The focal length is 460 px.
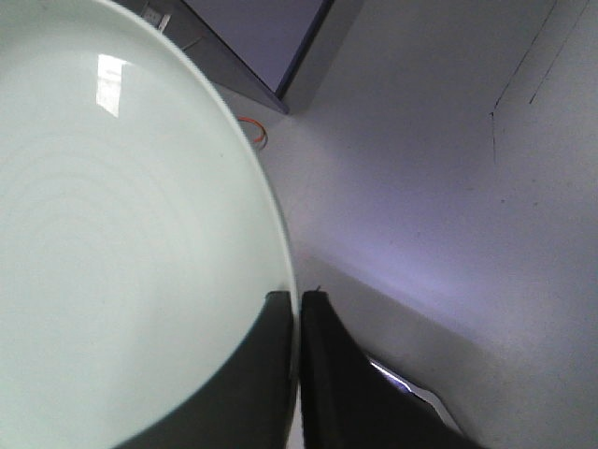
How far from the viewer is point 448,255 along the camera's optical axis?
1065 millimetres

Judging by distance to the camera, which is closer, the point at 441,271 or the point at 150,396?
the point at 150,396

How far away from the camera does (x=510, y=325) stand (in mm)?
1020

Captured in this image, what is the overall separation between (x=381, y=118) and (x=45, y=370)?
3.424ft

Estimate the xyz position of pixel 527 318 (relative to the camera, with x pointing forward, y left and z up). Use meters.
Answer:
(1.016, -0.499, -0.240)

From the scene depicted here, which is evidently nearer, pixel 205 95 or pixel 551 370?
pixel 205 95

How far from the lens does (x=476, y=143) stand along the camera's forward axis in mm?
1072

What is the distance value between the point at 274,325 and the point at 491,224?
1.048 meters

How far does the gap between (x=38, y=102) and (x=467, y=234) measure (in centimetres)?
101.9

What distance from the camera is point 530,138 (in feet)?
3.439

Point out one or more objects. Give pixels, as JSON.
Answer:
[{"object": "orange cable", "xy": [254, 131]}]

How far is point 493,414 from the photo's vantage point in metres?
1.012

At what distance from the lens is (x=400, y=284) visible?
42.52 inches

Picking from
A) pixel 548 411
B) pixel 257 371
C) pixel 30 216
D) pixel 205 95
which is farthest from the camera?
pixel 548 411

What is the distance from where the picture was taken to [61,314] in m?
0.166

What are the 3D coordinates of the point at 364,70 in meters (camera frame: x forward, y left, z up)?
(1.149, -0.164, 0.344)

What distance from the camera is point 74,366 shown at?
16.7 centimetres

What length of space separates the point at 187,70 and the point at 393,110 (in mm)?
1040
